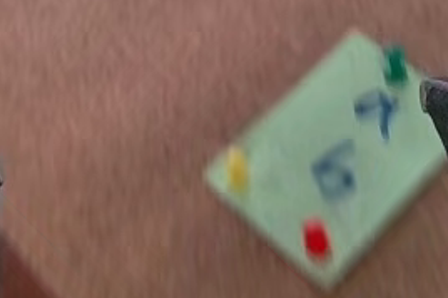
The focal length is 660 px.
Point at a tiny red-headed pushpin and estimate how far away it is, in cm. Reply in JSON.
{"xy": [315, 233], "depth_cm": 20.4}
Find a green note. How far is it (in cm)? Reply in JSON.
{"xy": [345, 153], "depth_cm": 21.6}
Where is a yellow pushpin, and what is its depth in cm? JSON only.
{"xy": [236, 163], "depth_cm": 22.1}
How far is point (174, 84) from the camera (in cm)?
24.2
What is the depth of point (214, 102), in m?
0.23
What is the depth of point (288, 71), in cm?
23.7
